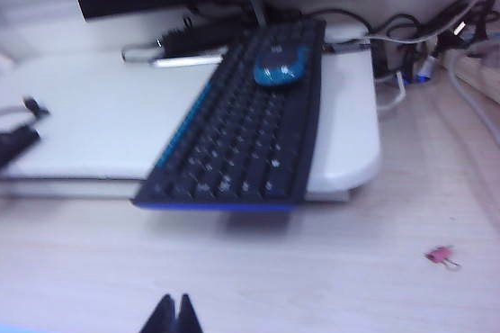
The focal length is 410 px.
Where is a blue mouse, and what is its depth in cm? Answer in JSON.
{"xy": [281, 65], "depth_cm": 43.3}
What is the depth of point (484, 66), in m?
0.51
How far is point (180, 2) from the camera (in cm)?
68.3
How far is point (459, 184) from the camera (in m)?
0.38
